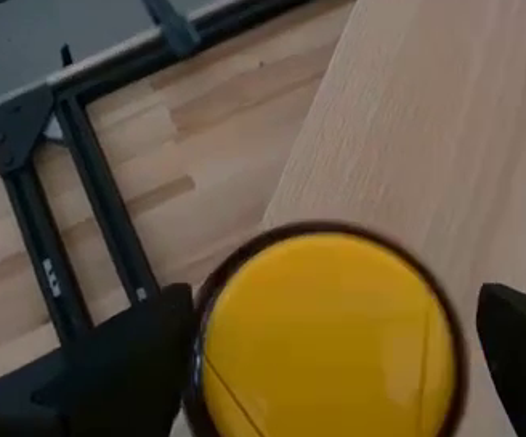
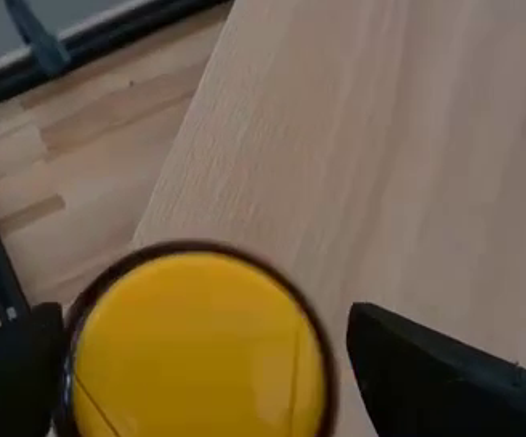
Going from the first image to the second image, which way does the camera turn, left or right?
right
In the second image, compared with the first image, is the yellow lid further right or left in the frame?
left
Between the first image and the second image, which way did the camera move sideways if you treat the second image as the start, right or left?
left
